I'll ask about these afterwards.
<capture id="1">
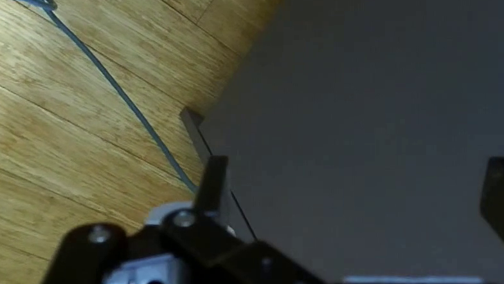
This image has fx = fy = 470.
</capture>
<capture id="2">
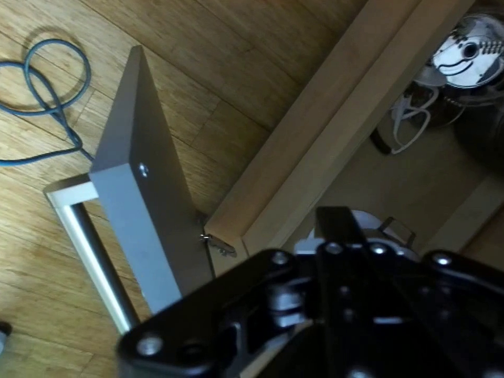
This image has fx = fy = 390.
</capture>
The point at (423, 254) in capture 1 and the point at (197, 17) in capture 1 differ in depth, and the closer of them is the point at (423, 254) in capture 1.
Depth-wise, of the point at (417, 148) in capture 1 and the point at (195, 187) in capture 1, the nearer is the point at (417, 148) in capture 1.
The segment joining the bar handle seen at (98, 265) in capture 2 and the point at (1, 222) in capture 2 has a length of 83.7 cm.
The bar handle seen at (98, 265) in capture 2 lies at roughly 24.4 cm from the camera.
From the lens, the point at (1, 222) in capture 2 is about 92.1 cm away.
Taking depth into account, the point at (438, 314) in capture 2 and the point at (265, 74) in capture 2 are 88.0 cm apart.
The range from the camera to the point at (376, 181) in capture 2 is 91.1 cm.
